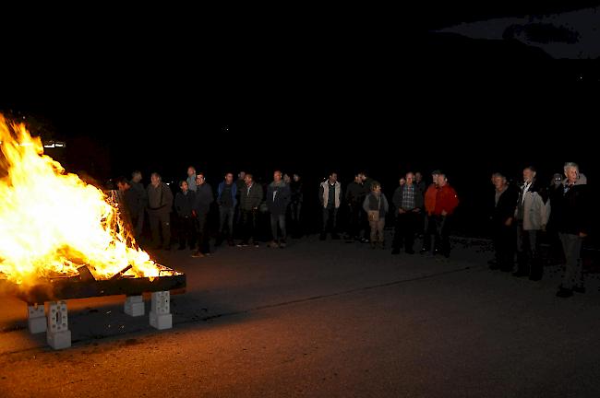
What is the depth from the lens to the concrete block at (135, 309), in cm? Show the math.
Opposite edges: (123, 309), (144, 309)
Real span across the view ≈ 29.5 cm
Apparent span = 144 − 123 = 21 px
Focal length ≈ 530 px
Depth = focal length × real span / apparent span = 530 × 29.5 / 21 = 744.5 cm
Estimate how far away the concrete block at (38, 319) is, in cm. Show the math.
Opposite edges: (36, 304), (38, 333)
Real span across the view ≈ 37.6 cm
Apparent span = √((38 − 36)² + (333 − 304)²) = 29 px
Depth = focal length × real span / apparent span = 530 × 37.6 / 29 = 687.2 cm
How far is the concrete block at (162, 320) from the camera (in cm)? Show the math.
Opposite edges: (149, 320), (172, 320)
Real span across the view ≈ 29.9 cm
Apparent span = 172 − 149 = 23 px
Depth = focal length × real span / apparent span = 530 × 29.9 / 23 = 689.0 cm
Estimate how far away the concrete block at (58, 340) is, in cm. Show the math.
Opposite edges: (46, 339), (71, 339)
Real span across the view ≈ 28.3 cm
Apparent span = 71 − 46 = 25 px
Depth = focal length × real span / apparent span = 530 × 28.3 / 25 = 600.0 cm
